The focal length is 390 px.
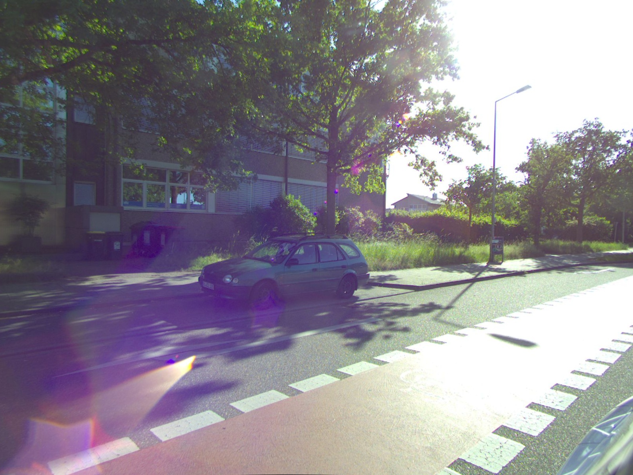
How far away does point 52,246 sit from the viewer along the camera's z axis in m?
16.1

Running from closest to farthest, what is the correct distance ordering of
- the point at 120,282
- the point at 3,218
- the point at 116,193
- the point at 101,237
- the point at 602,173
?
the point at 120,282 → the point at 101,237 → the point at 3,218 → the point at 116,193 → the point at 602,173

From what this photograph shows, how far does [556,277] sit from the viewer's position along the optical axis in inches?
579

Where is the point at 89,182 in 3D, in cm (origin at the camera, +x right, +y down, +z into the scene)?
(-1072, -251, 1782)

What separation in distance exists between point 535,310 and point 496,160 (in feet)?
49.5

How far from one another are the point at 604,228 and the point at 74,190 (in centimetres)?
6513

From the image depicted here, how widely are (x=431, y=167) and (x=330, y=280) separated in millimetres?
12024

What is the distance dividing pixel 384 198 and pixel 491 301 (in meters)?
23.8

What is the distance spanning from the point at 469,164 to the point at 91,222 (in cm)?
2104

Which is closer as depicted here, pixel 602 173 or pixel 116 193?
pixel 116 193

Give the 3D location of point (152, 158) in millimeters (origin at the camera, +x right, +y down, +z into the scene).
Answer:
(-8219, -3811, 19151)

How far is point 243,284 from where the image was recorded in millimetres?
7385

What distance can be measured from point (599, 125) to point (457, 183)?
80.4 feet

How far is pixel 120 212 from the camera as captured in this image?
15.0m

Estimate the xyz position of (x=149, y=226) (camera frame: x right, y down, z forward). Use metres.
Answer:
(-6.99, -0.43, 16.01)

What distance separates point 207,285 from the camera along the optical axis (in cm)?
764

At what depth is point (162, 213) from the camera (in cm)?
1958

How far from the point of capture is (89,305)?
7.11m

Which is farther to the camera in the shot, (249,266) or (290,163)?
(290,163)

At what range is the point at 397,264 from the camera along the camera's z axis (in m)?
15.8

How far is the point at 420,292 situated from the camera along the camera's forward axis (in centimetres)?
1066

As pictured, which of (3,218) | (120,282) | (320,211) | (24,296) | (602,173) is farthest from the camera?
(602,173)

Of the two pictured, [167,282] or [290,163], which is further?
[290,163]
